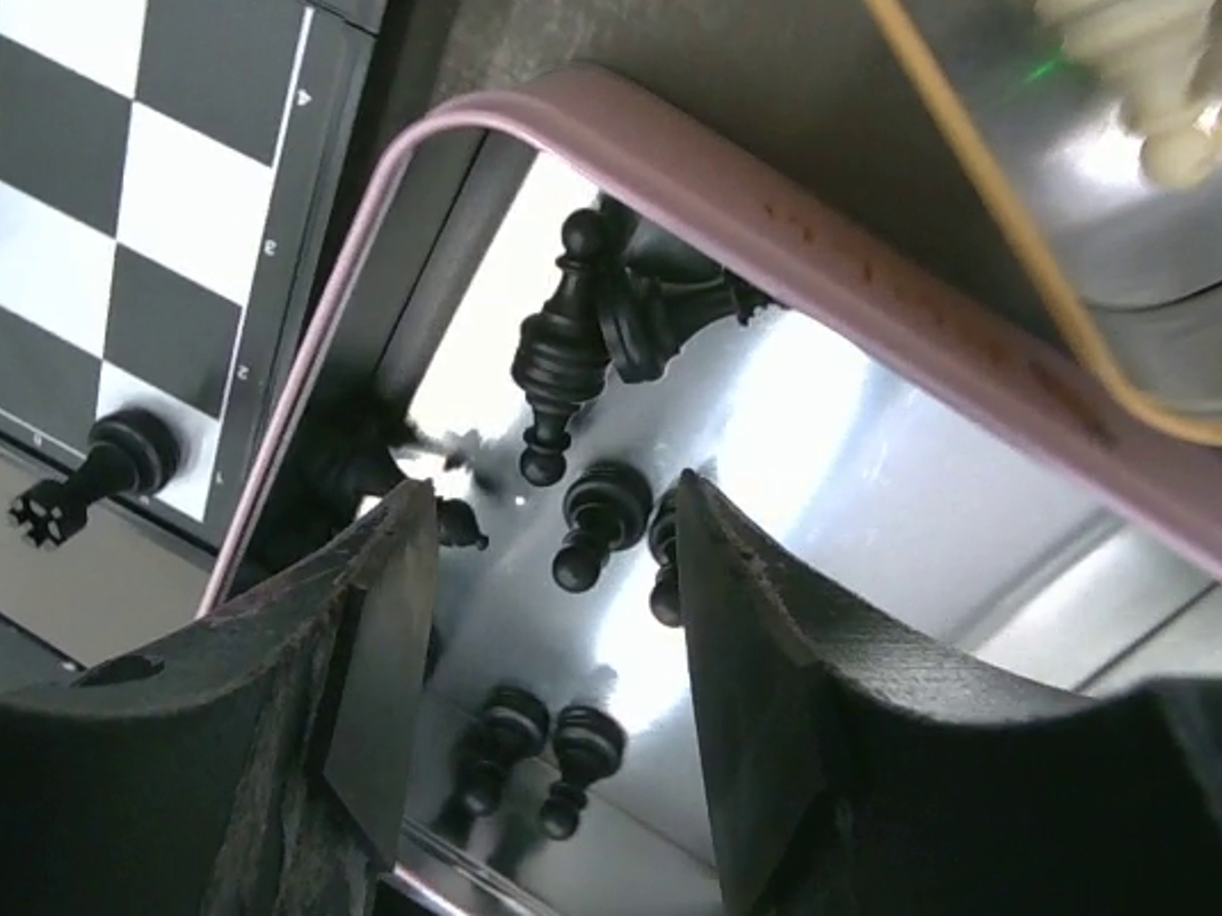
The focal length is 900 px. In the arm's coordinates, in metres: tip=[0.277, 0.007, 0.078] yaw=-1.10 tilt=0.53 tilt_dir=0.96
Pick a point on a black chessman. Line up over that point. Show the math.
Black chessman: pixel (131, 442)
Spot straight below the gripper: (618, 387)
Gap right in the image ~ -0.126 m
Gap up in the image ~ -0.030 m
Image right, in the arm's axes = (cos(yaw), sin(yaw)) = (cos(-1.10), sin(-1.10)) = (0.454, -0.891)
Image up, in the arm's axes = (-sin(yaw), cos(yaw)) = (0.891, 0.454)
Move = gap right * image right + gap up * image up = -0.126 * (0.454, -0.891) + (-0.030) * (0.891, 0.454) = (-0.084, 0.099) m
Goal = tip + move = (0.277, 0.007) + (-0.084, 0.099) = (0.193, 0.106) m
Length of the move = sqrt((-0.084)**2 + 0.099**2) = 0.130 m
Already lined up (within 0.02 m)? 0.130 >= 0.02, so no
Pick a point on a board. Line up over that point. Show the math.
Board: pixel (101, 122)
Spot straight below the gripper: (618, 387)
Gap right in the image ~ -0.120 m
Gap up in the image ~ 0.050 m
Image right, in the arm's axes = (cos(yaw), sin(yaw)) = (cos(-1.10), sin(-1.10)) = (0.454, -0.891)
Image up, in the arm's axes = (-sin(yaw), cos(yaw)) = (0.891, 0.454)
Move = gap right * image right + gap up * image up = -0.120 * (0.454, -0.891) + 0.050 * (0.891, 0.454) = (-0.010, 0.130) m
Goal = tip + move = (0.277, 0.007) + (-0.010, 0.130) = (0.267, 0.137) m
Length of the move = sqrt((-0.010)**2 + 0.130**2) = 0.130 m
Already lined up (within 0.02 m)? 0.130 >= 0.02, so no
